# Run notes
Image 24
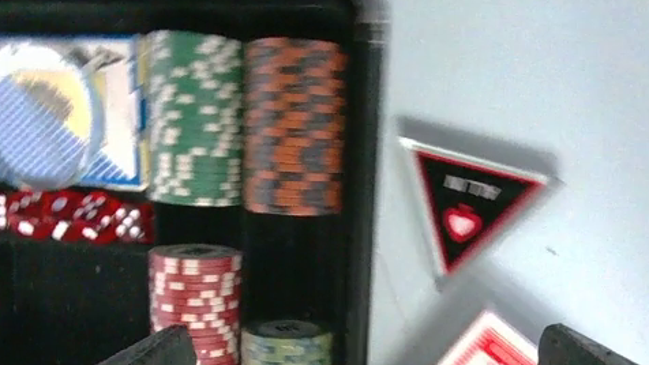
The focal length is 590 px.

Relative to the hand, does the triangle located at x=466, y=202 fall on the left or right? Right, no doubt.
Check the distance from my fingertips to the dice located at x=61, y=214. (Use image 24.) Around 19.7 cm, I'd say.
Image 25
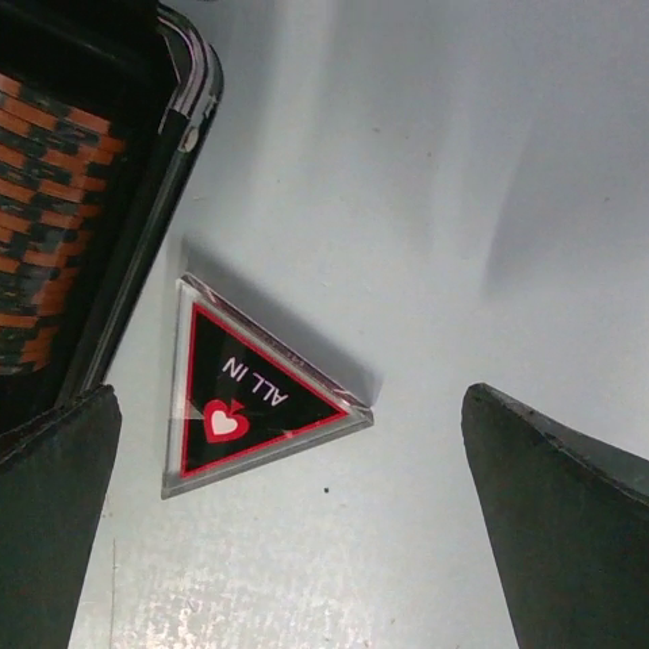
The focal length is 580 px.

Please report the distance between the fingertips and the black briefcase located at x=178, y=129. It's 6.9 cm.
